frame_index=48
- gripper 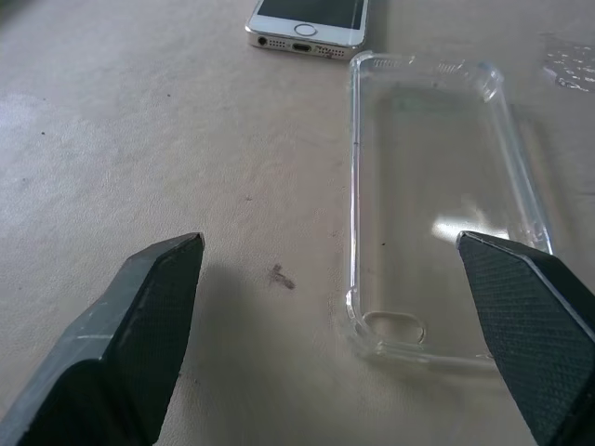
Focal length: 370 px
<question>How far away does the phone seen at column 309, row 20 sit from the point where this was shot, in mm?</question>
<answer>168 millimetres.</answer>
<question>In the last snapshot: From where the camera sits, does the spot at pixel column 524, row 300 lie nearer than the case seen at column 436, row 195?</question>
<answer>Yes.</answer>
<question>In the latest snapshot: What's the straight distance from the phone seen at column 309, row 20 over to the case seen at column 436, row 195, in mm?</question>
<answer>103 millimetres.</answer>
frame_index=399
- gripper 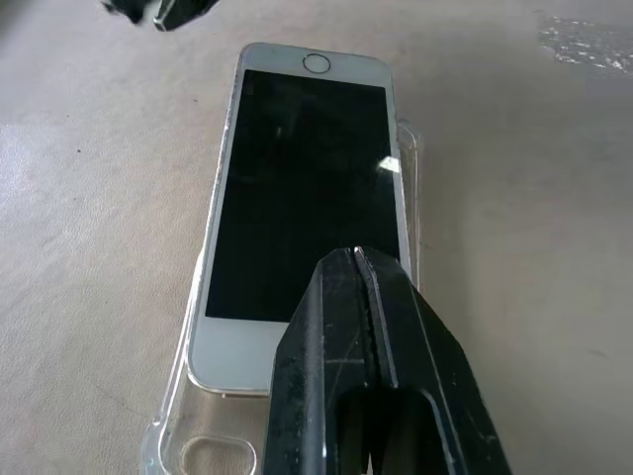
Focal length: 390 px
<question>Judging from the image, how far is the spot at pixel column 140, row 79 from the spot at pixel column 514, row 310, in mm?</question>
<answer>160 millimetres.</answer>
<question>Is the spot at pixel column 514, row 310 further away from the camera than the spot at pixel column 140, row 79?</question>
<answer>No.</answer>
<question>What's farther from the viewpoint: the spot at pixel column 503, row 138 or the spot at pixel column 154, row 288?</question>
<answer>The spot at pixel column 503, row 138.</answer>
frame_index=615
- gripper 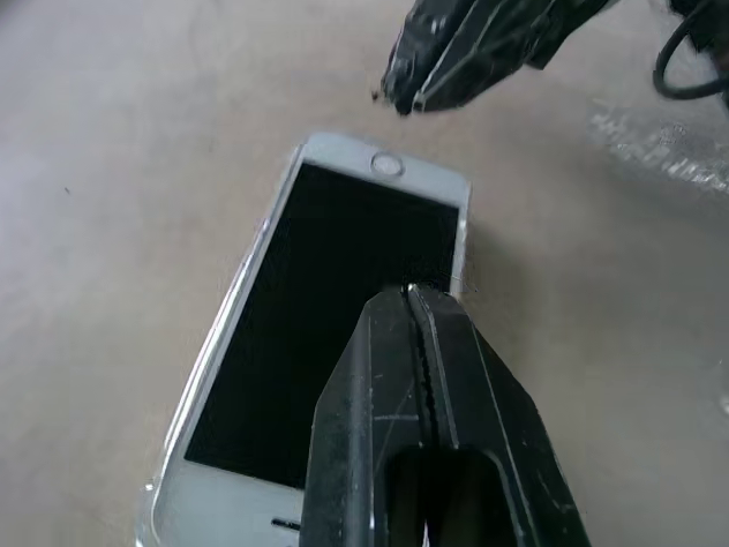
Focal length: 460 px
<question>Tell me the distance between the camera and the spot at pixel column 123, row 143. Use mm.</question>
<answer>145 millimetres.</answer>
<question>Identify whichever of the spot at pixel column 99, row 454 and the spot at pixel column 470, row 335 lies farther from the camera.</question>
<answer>The spot at pixel column 99, row 454.</answer>
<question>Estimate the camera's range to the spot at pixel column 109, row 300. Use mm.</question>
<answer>115 millimetres.</answer>
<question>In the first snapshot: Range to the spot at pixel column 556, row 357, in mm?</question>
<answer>63 millimetres.</answer>
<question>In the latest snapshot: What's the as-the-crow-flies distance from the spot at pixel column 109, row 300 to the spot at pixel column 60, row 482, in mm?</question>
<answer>43 millimetres.</answer>
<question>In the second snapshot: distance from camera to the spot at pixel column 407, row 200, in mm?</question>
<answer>133 millimetres.</answer>
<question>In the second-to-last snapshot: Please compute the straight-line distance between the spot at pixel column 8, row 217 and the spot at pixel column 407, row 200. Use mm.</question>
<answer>127 millimetres.</answer>
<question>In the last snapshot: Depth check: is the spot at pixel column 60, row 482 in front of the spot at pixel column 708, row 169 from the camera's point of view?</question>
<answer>Yes.</answer>
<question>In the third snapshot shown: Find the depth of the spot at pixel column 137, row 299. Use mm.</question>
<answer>117 millimetres.</answer>
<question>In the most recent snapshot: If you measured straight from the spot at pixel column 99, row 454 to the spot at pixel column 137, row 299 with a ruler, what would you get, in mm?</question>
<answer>38 millimetres.</answer>
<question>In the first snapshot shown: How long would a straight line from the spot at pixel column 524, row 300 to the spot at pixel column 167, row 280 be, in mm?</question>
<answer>72 millimetres.</answer>
